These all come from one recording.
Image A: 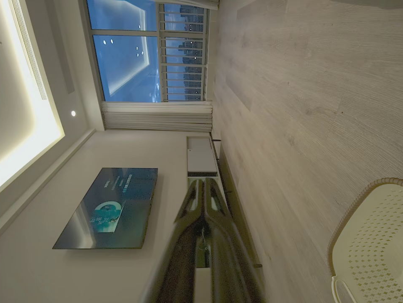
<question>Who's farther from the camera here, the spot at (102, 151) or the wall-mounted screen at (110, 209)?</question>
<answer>The spot at (102, 151).</answer>
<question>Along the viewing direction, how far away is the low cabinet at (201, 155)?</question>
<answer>2.53 metres.</answer>
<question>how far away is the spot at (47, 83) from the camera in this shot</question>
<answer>3.12 metres.</answer>
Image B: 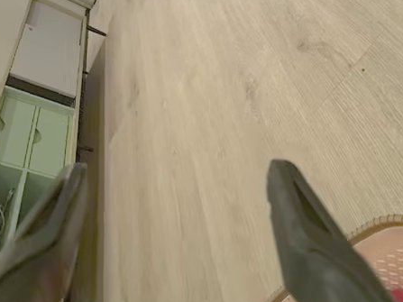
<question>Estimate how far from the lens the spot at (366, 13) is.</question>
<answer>0.79 metres.</answer>
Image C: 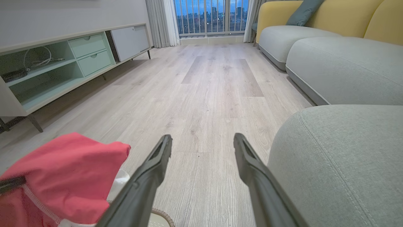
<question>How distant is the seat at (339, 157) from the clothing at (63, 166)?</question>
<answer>0.45 metres.</answer>
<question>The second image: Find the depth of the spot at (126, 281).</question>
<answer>1.41 metres.</answer>
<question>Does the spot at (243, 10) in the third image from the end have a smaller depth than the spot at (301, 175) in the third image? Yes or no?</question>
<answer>No.</answer>
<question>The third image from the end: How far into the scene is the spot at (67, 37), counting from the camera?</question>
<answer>3.56 metres.</answer>
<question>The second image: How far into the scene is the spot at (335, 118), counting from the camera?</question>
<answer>0.79 metres.</answer>
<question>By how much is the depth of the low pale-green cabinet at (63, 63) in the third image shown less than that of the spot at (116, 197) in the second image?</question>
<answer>0.55 metres.</answer>
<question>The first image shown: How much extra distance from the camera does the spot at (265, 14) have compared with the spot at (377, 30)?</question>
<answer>0.83 metres.</answer>
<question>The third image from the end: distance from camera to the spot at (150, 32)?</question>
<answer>3.96 metres.</answer>
